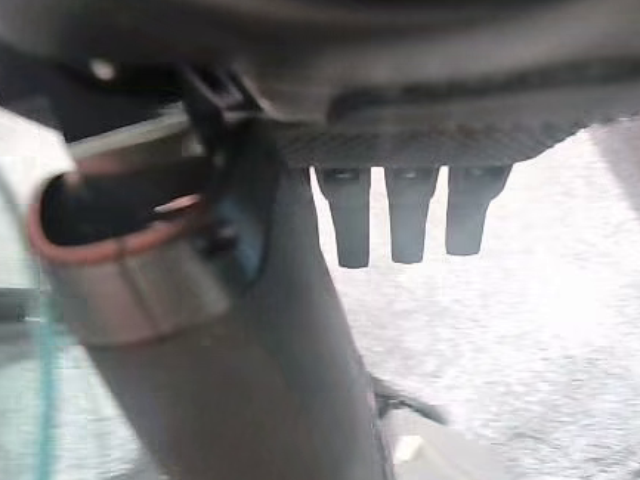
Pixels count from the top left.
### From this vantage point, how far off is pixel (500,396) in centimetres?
49.5

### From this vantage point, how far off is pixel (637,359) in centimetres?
48.6

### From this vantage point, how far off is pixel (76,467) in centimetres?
53.5

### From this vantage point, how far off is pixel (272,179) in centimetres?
6.5

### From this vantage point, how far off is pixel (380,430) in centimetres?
9.6

